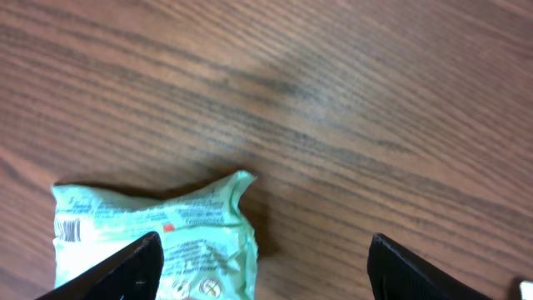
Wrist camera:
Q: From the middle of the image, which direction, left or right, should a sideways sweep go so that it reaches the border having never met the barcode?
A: Right
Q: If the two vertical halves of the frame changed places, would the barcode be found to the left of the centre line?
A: No
